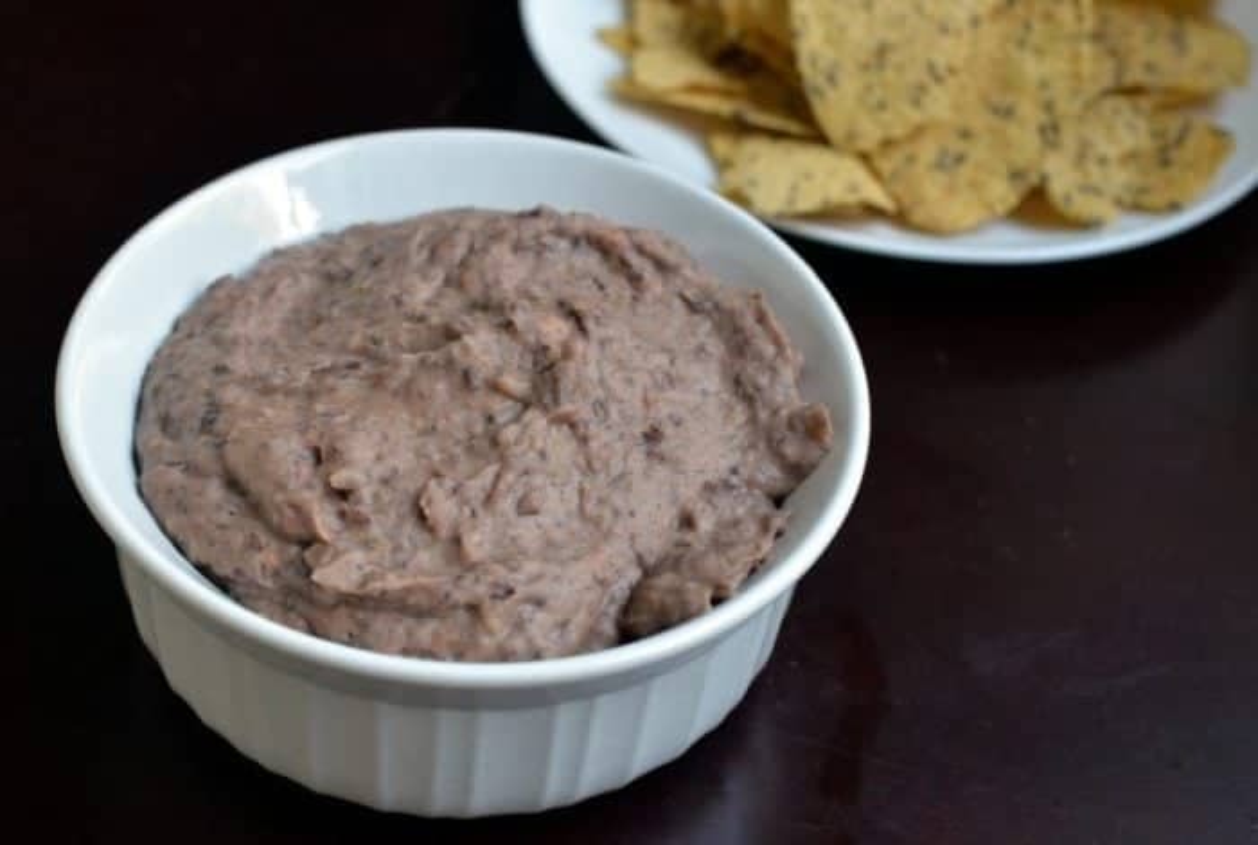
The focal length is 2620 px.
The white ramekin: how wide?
14.1 centimeters.
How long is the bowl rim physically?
14.2 centimeters.
